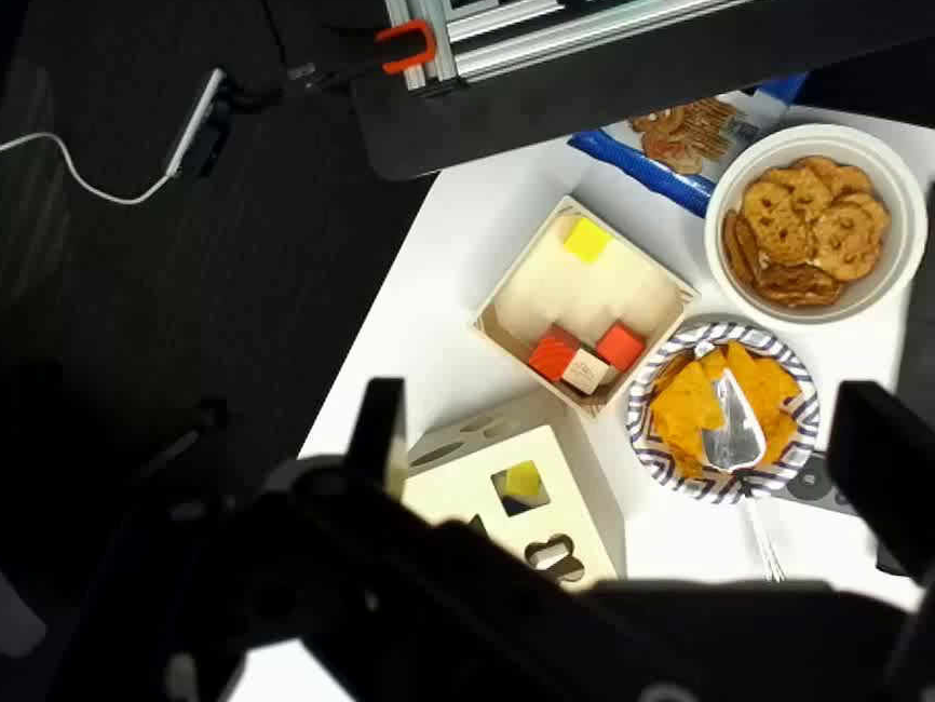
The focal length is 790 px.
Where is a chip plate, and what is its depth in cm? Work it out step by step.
Pixel: (804, 404)
Opposite edges: (664, 343), (784, 489)
Size in the image = √((784 - 664)² + (489 - 343)²) = 189 px
Physical size ≈ 15.5 cm
Depth = focal length × physical size / size in the image = 790 × 15.5 / 189 = 64.8 cm
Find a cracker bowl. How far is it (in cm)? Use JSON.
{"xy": [907, 226], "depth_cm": 58.9}
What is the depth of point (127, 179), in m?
1.557
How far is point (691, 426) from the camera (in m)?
0.662
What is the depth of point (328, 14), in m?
0.661
